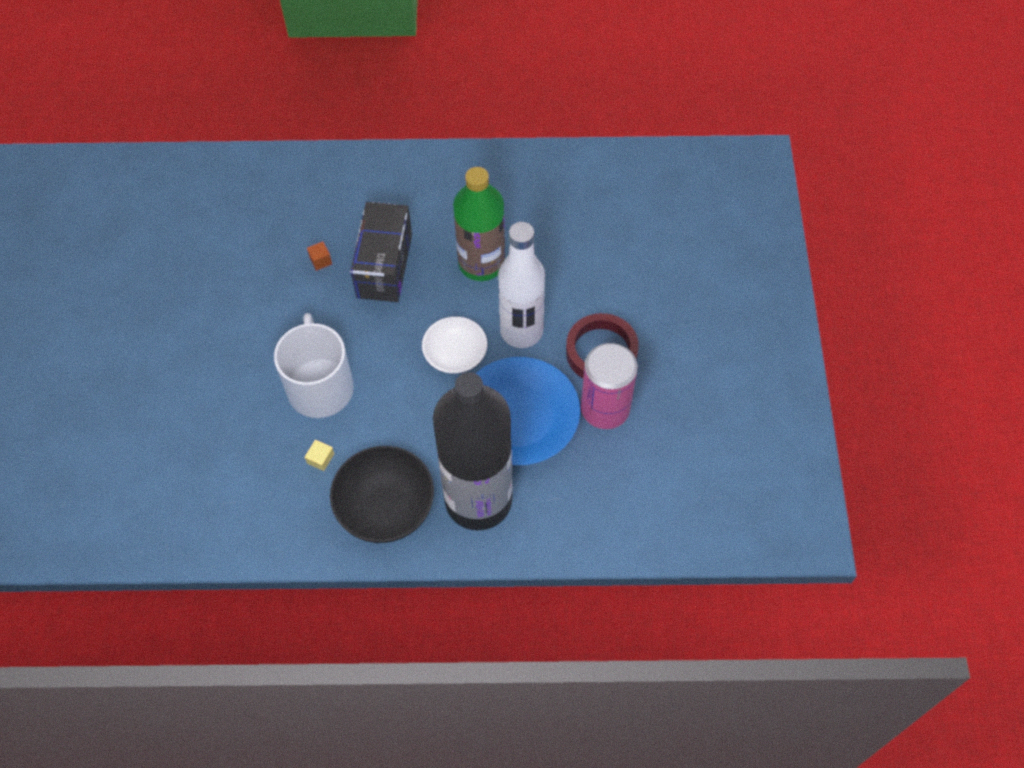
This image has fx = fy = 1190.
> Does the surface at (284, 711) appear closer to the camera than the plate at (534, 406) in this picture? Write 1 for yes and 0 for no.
1
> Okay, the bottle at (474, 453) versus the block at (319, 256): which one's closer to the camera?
The bottle sits closer.
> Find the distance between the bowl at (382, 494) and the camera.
154 cm.
